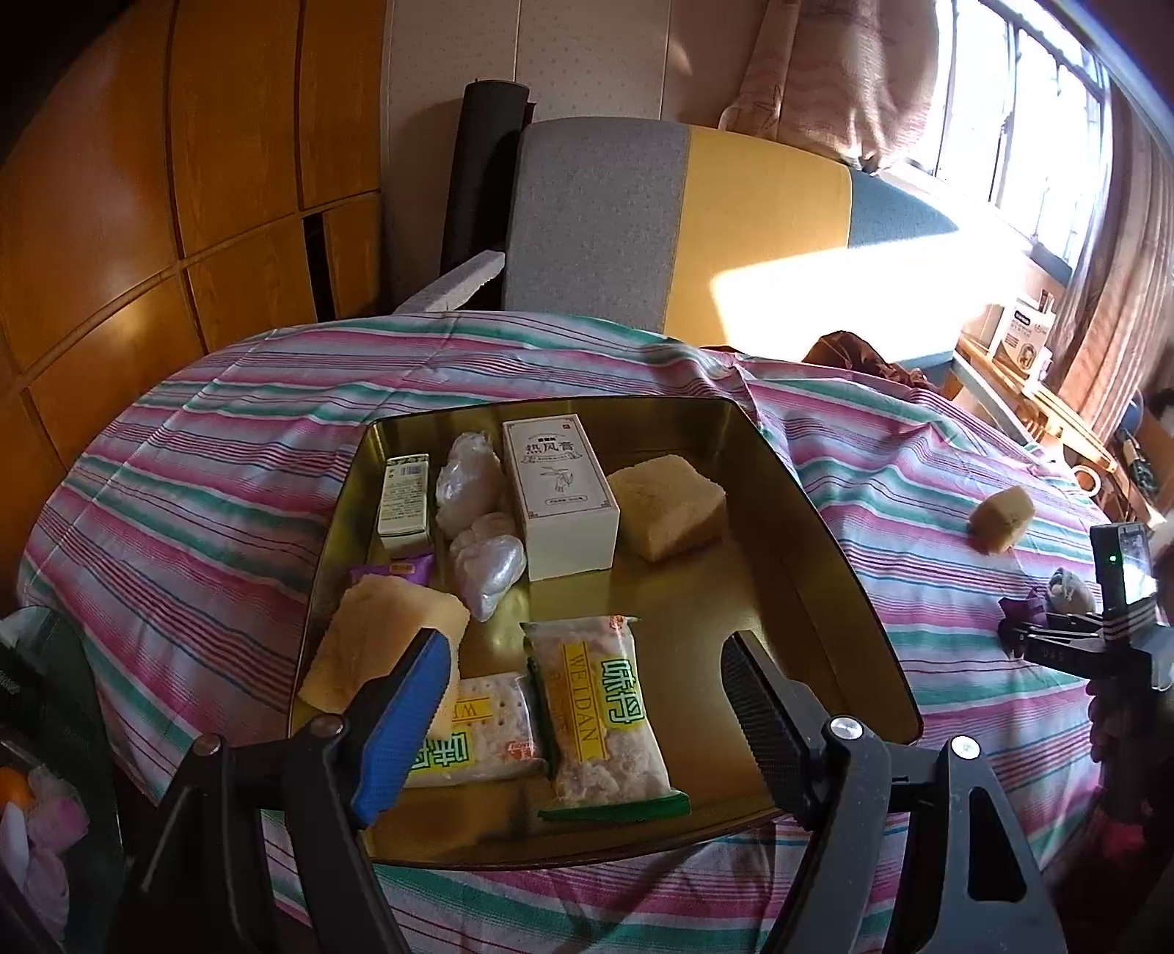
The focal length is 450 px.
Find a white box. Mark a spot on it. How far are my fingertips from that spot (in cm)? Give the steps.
Where the fingertips would meet: at (583, 630), depth ≈ 13.1 cm
White box: at (562, 495), depth ≈ 24.7 cm
Ahead = object depth − fingertip depth = 24.7 − 13.1 = 11.6 cm
Right of the fingertips ≈ -1.2 cm
Down from the fingertips ≈ -4.4 cm
Total distance = √(ahead² + right² + down²) = √(11.6² + (-1.2)² + (-4.4)²) = 12.5 cm
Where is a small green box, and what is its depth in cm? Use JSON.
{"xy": [404, 503], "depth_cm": 26.4}
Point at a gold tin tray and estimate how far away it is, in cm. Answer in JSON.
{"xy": [822, 558], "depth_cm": 23.9}
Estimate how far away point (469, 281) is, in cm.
75.4
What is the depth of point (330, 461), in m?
0.336
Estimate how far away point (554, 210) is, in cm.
82.8
